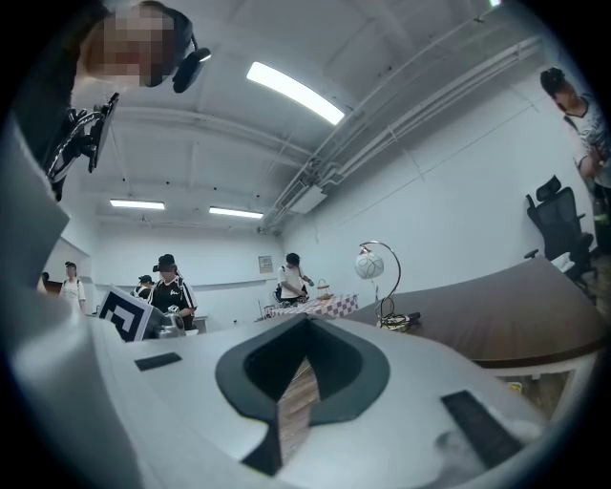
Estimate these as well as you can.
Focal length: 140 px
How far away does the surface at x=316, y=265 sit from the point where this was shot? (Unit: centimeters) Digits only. 358.2
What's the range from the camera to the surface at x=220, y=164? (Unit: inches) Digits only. 90.1
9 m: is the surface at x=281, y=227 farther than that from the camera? No.
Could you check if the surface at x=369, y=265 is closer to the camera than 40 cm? No.
